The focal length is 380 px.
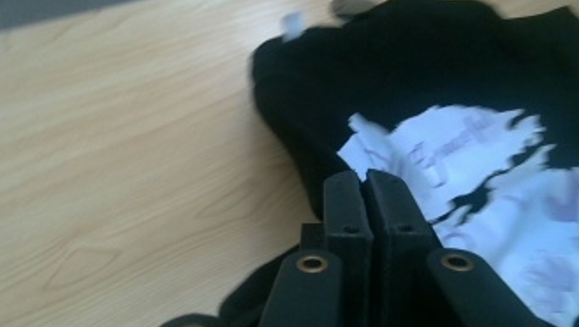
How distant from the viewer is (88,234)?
7.31 inches

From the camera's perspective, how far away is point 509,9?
1.123ft

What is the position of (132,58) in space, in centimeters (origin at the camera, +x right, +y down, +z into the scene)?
(-10.1, -6.8, 26.1)

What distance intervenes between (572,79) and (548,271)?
17.2 cm

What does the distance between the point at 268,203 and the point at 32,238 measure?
0.109 m

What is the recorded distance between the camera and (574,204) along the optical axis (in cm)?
21.2

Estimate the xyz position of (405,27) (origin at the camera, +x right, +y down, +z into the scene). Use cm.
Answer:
(8.5, -9.9, 27.7)

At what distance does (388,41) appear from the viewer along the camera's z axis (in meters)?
0.270

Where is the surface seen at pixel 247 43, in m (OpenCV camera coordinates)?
(-0.029, -0.086, 0.280)

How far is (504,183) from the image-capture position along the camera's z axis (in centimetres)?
21.7

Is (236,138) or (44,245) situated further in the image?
(236,138)

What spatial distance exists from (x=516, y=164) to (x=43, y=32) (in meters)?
0.318

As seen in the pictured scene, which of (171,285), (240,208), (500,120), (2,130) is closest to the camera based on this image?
(171,285)

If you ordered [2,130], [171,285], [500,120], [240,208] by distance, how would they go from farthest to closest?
[500,120] → [2,130] → [240,208] → [171,285]

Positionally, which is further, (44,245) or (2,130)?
(2,130)

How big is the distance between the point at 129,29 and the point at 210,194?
0.150 metres

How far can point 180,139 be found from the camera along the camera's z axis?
0.733 ft

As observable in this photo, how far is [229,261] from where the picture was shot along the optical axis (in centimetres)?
18.2

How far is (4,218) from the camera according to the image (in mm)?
188

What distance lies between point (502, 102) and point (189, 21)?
23.2 centimetres

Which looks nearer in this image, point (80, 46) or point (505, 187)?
point (505, 187)

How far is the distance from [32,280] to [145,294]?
0.048 meters

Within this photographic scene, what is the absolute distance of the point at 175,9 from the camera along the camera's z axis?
0.297 metres
